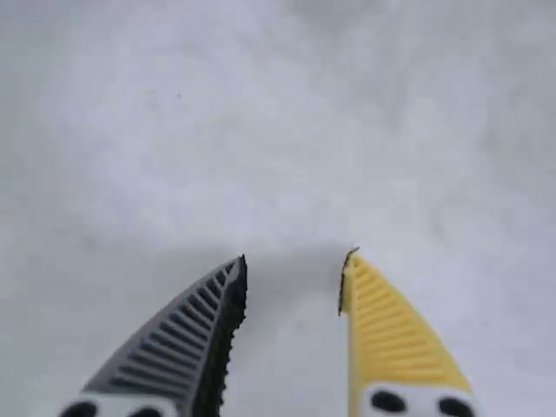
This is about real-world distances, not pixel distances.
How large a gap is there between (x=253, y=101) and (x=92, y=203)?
6.9 cm

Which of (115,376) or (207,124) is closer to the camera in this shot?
(115,376)

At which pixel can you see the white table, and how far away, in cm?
(261, 104), 12.3 cm

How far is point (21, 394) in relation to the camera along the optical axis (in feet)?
0.567

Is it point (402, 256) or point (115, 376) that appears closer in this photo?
point (115, 376)

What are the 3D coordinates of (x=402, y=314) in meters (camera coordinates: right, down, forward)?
(0.032, 0.028, 0.103)

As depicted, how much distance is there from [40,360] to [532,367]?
0.644ft

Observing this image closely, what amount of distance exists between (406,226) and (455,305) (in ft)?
0.117

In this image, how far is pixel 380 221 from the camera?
0.132 metres

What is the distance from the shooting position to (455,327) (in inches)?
5.60

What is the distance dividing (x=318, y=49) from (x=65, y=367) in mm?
161

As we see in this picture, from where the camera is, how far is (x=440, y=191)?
0.126 m

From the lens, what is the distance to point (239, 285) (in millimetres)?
118

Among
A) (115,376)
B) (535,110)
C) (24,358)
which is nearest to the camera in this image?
(115,376)

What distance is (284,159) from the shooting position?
0.420ft

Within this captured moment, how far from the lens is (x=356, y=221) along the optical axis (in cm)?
13.2

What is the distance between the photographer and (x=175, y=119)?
12.8 centimetres

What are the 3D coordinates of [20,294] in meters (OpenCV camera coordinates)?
(-0.103, 0.034, 0.156)
